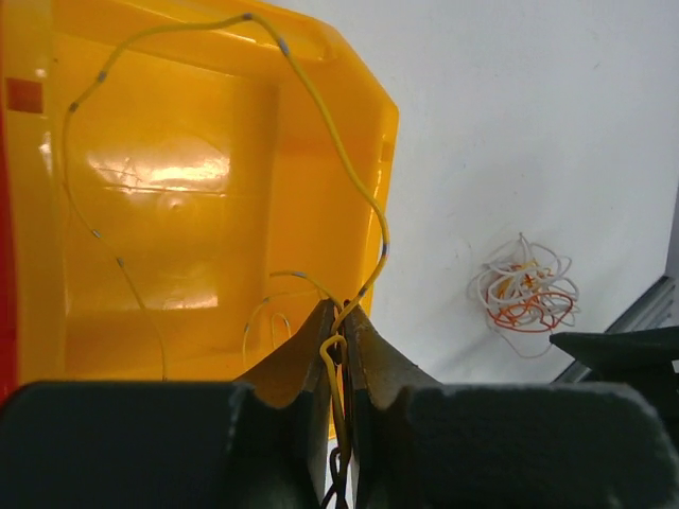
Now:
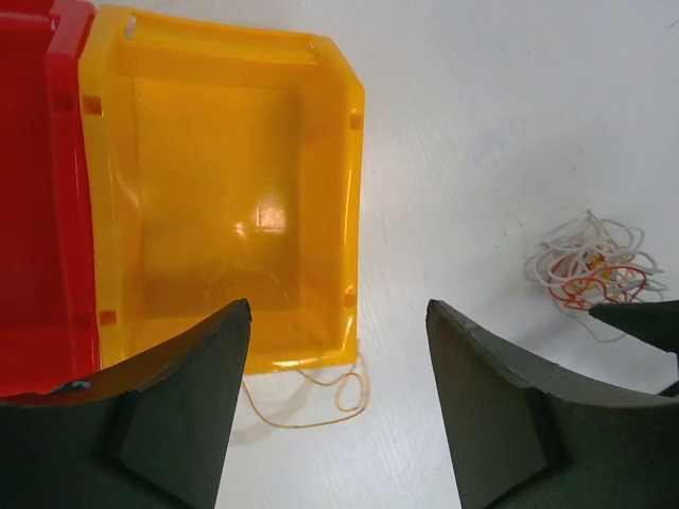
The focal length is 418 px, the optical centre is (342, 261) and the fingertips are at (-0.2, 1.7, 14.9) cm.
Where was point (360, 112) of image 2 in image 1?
[390, 140]
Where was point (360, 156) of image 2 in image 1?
[386, 193]
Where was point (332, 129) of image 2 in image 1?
[348, 153]
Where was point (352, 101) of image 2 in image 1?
[385, 125]
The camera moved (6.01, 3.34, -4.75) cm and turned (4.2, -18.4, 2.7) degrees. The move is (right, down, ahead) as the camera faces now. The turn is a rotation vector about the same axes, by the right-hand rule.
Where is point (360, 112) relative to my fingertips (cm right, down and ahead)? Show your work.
Match in image 1: (390, 140)
Lens distortion: small
With the camera's turn undone = (390, 140) rotated by (-4.2, 18.4, -2.7) degrees = (528, 158)
Shift in x = 528 - 360 = 168 px
Pixels from centre = 528 - 342 = 186 px
Depth = (focal length * move right - pixels from centre * move ahead) / shift = (418 * 6.01 - 186 * (-4.75)) / 168 = (2512.18 - (-883.5)) / 168 = 3395.68 / 168 = 20.2 cm
Right of the camera = (x - centre x) * depth / focal length = (360 - 342) * 20.2 / 418 = 0.9 cm
Down from the camera = (y - centre y) * depth / focal length = (112 - 261) * 20.2 / 418 = -7.2 cm
Offset = (right, down, depth) - fingertips = (0.9, -7.2, 20.2) - (-0.2, 1.7, 14.9) = (1.1, -8.9, 5.3) cm
If I closed now, would that point be between the fingertips? no
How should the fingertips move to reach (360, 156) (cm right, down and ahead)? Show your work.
Match in image 1: (386, 193)
Lens distortion: small
With the camera's turn undone = (386, 193) rotated by (-4.2, 18.4, -2.7) degrees = (528, 214)
Shift in x = 528 - 360 = 168 px
Pixels from centre = 528 - 342 = 186 px
Depth = (focal length * move right - pixels from centre * move ahead) / shift = (418 * 6.01 - 186 * (-4.75)) / 168 = (2512.18 - (-883.5)) / 168 = 3395.68 / 168 = 20.2 cm
Right of the camera = (x - centre x) * depth / focal length = (360 - 342) * 20.2 / 418 = 0.9 cm
Down from the camera = (y - centre y) * depth / focal length = (156 - 261) * 20.2 / 418 = -5.1 cm
Offset = (right, down, depth) - fingertips = (0.9, -5.1, 20.2) - (-0.2, 1.7, 14.9) = (1.1, -6.8, 5.3) cm
If I closed now, would that point be between the fingertips? no
